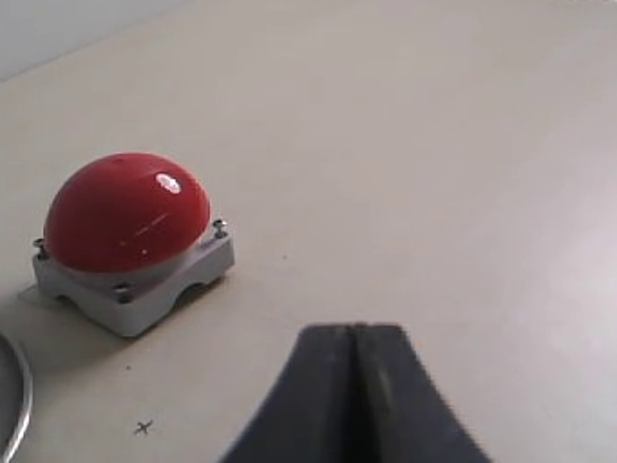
Q1. Compute the depth of the button located at (131,214) in camera coordinates.
A1. 0.486 m

Q2. Which is closer: the point at (324,413), the point at (473,66)?
A2. the point at (324,413)

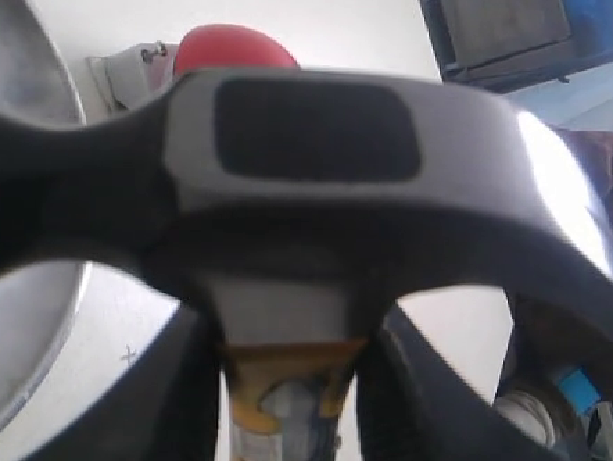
Q3. Compute the depth of the close hammer located at (318,142) in camera coordinates.
A3. 0.061 m

Q4. Which is closer: the point at (88,64), the point at (162,2)?
A4. the point at (88,64)

